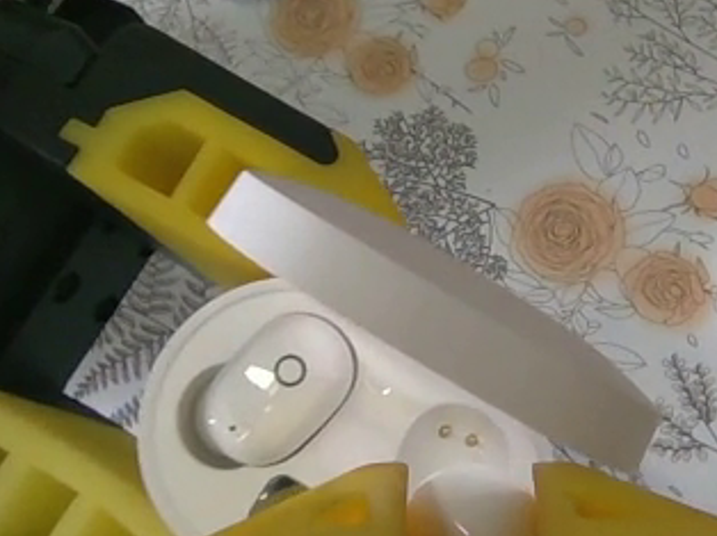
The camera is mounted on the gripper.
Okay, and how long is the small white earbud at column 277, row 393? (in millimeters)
22 millimeters
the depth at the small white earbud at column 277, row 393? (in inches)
5 inches
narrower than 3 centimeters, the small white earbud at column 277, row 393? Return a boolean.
True
